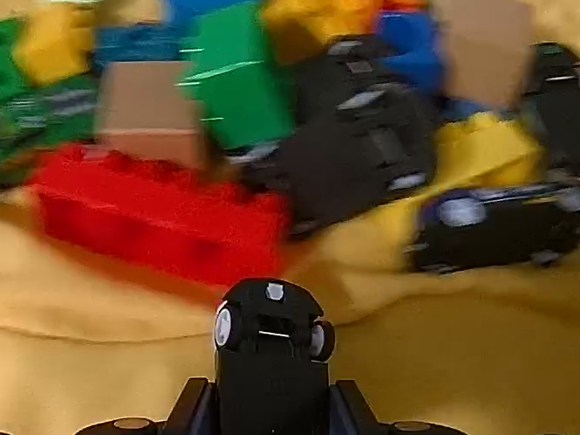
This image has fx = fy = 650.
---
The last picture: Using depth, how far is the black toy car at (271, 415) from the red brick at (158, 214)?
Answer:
It's about 0.065 m.
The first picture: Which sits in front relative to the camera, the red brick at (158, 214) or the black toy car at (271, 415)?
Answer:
The black toy car is the nearer one.
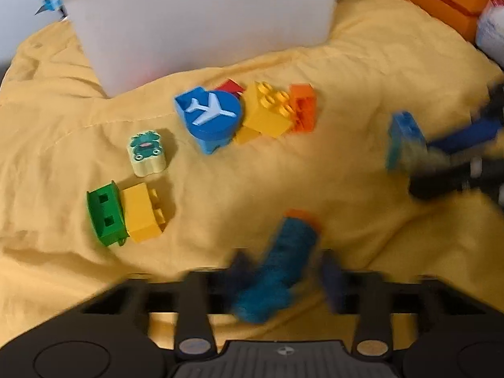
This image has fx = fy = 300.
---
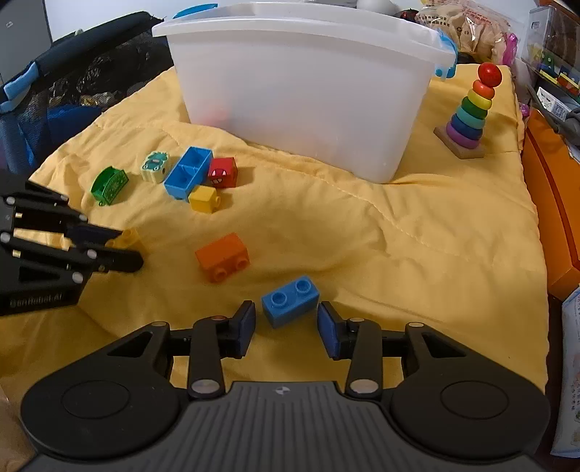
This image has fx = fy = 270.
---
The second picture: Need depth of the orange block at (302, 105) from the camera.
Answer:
0.195 m from the camera.
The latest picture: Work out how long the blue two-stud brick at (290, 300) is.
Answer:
Roughly 0.033 m at its longest.
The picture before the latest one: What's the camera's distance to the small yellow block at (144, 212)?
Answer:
Roughly 0.156 m.
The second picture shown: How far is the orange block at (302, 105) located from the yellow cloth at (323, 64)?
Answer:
~0.081 m
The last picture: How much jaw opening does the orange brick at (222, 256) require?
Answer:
0.032 m or so.
